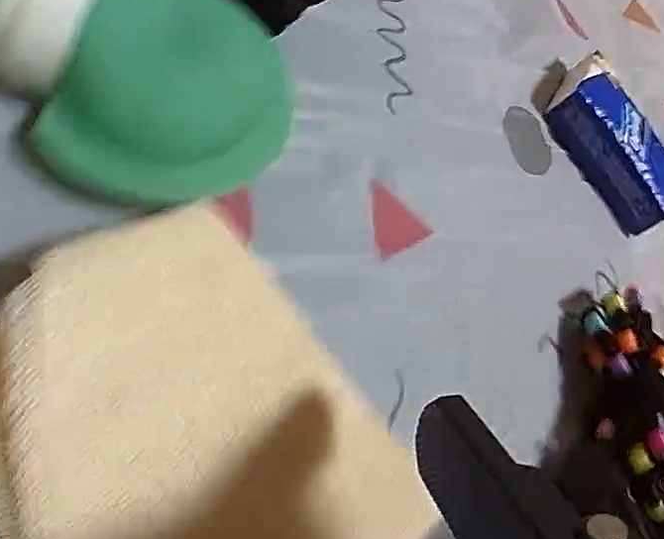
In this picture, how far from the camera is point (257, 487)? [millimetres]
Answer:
Around 123 mm.
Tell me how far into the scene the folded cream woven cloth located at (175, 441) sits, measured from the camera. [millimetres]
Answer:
Approximately 118 mm.
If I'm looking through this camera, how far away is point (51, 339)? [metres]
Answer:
Roughly 0.11 m from the viewpoint.
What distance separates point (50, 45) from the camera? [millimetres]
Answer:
Looks like 119 mm.
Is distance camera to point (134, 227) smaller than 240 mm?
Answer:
Yep.
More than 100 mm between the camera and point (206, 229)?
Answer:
Yep.
